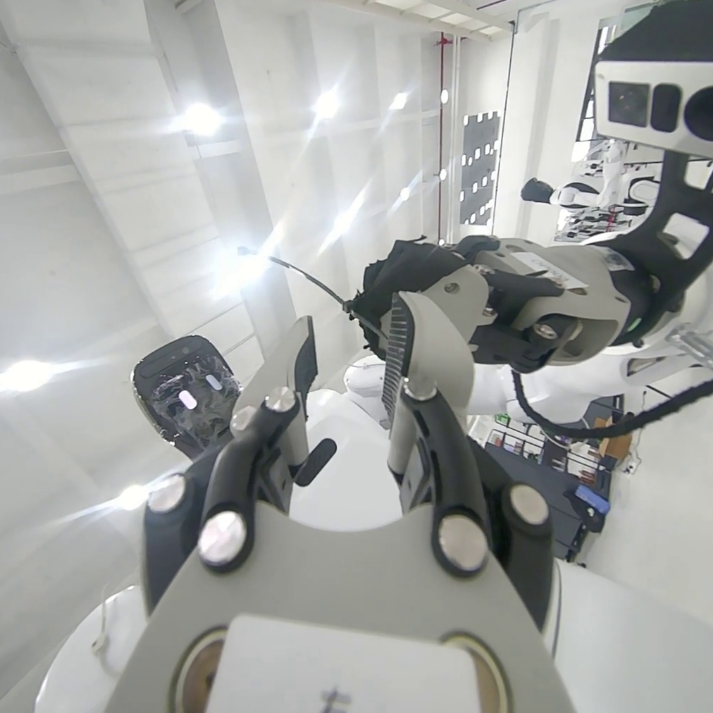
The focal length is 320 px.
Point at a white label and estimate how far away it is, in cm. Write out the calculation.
Location: (276, 665)
Edge pixels: (220, 664), (473, 664)
Size in the image = 473 - 220 = 253 px
Real size ≈ 3.6 cm
Depth = focal length × real size / size in the image = 320 × 3.6 / 253 = 4.6 cm
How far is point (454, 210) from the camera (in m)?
7.692
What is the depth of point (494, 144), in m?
6.780
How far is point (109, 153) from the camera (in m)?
3.728
